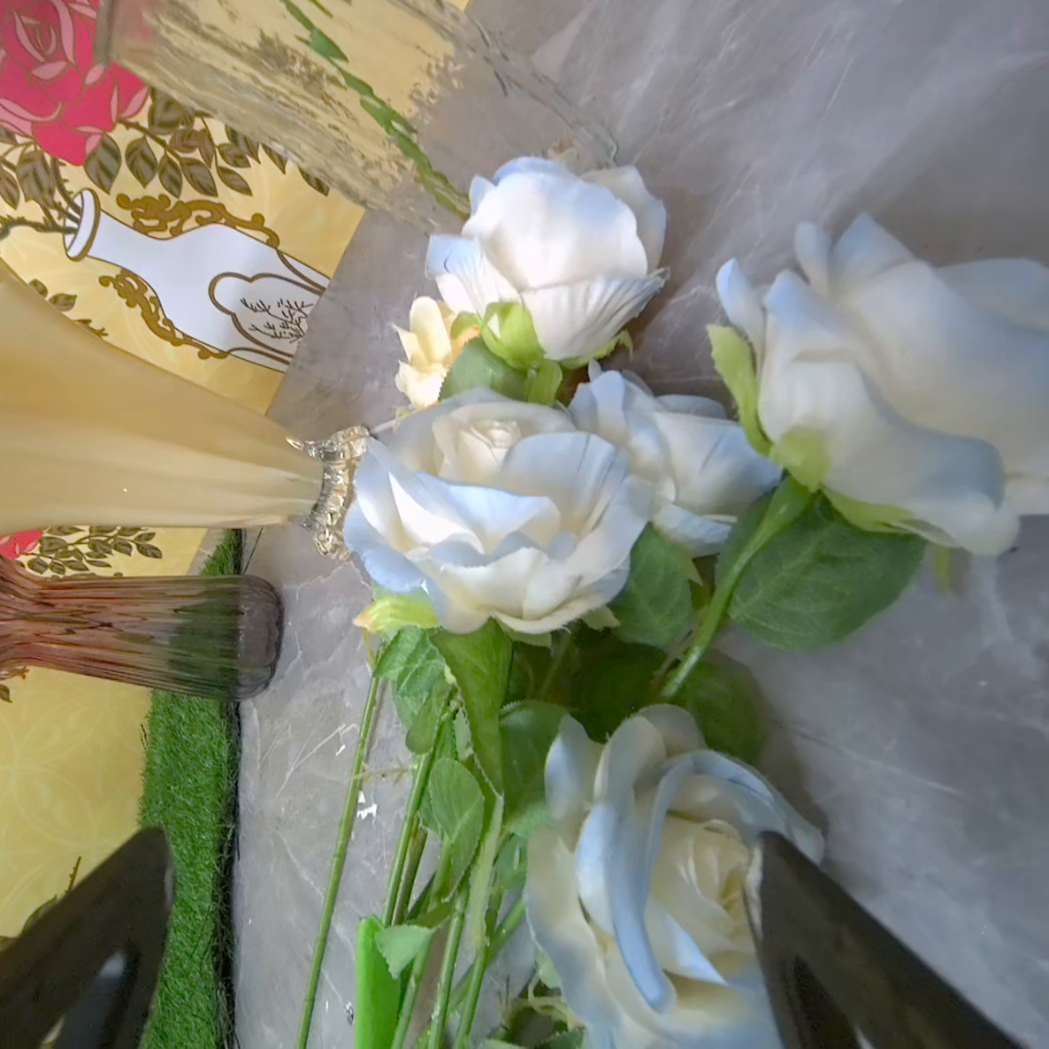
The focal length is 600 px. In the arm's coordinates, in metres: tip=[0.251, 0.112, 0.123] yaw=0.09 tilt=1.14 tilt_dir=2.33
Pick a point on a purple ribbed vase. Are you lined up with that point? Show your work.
Purple ribbed vase: at (113, 636)
Where the gripper would land if it went straight down: (730, 824)
Error right in the picture ≈ -0.426 m
Error up in the picture ≈ 0.082 m
Picture right, in the arm's axes = (cos(yaw), sin(yaw)) = (cos(0.09), sin(0.09)) = (0.996, 0.090)
Picture up, in the arm's axes = (-sin(yaw), cos(yaw)) = (-0.090, 0.996)
Move = error right * picture right + error up * picture up = -0.426 * (0.996, 0.090) + 0.082 * (-0.090, 0.996) = (-0.432, 0.043) m
Goal = tip + move = (0.251, 0.112) + (-0.432, 0.043) = (-0.181, 0.155) m
Distance to move = sqrt((-0.432)^2 + 0.043^2) = 0.434 m
Lined up (within 0.02 m)? 0.434 >= 0.02, so no
